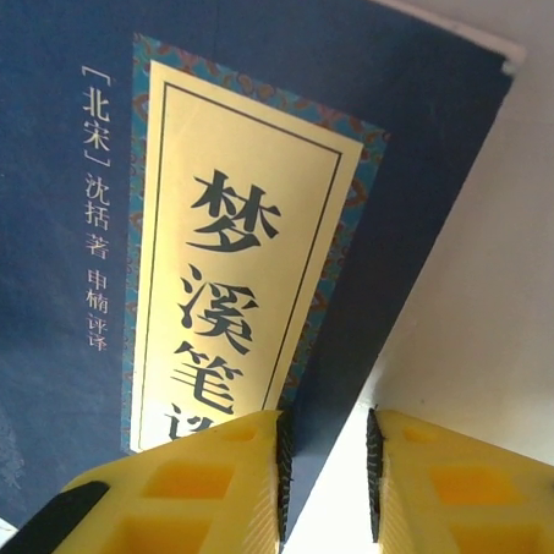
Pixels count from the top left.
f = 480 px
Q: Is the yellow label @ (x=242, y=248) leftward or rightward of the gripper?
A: My answer: left.
